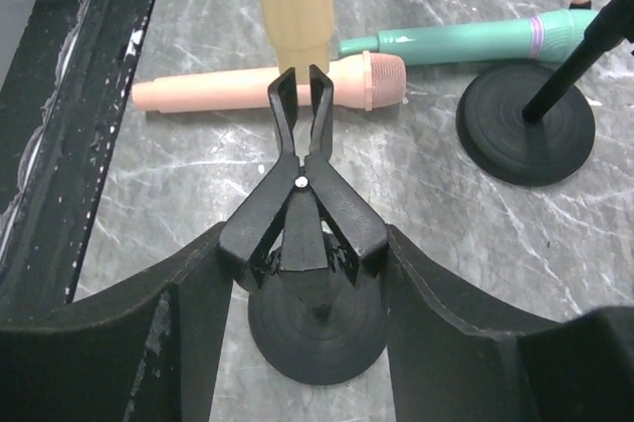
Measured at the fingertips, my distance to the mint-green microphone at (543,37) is 332 millimetres.
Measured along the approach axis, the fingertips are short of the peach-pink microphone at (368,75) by 209 millimetres.
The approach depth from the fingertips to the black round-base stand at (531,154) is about 166 millimetres.
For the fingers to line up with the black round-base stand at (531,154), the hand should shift 177 millimetres right.
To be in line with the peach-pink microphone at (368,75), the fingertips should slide 43 millimetres right.
